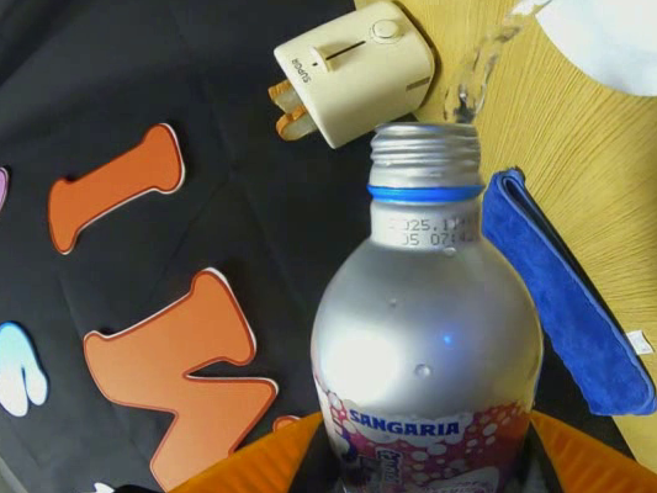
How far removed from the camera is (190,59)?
0.525 m

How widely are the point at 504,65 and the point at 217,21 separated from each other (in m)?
0.471

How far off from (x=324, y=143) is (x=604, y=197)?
387mm

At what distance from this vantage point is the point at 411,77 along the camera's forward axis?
1.279 ft

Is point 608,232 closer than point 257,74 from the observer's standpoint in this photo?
Yes

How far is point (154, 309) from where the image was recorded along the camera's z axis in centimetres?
56.5

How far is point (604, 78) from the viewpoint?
9.9 centimetres

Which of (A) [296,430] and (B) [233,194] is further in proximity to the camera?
(B) [233,194]

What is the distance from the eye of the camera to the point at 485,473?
0.290 feet

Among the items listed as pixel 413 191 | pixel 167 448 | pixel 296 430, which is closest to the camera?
pixel 413 191

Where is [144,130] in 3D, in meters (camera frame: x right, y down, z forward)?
(-0.295, -0.200, 0.545)

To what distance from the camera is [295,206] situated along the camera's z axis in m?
0.548

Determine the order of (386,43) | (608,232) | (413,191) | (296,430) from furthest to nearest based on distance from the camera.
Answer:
(386,43) > (608,232) > (296,430) > (413,191)

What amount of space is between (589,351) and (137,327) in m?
0.622

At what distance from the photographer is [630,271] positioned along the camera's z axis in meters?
0.240

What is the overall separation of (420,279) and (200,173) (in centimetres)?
52.5

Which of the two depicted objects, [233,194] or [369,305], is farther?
[233,194]

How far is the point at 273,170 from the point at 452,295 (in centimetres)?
49.1

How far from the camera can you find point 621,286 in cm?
26.5

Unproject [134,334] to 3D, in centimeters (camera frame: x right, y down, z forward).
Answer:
(-30.8, 14.7, 54.9)

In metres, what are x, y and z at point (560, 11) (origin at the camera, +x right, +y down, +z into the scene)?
(0.077, -0.101, 0.102)

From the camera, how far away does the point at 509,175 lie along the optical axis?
1.205 ft

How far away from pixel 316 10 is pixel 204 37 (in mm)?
179
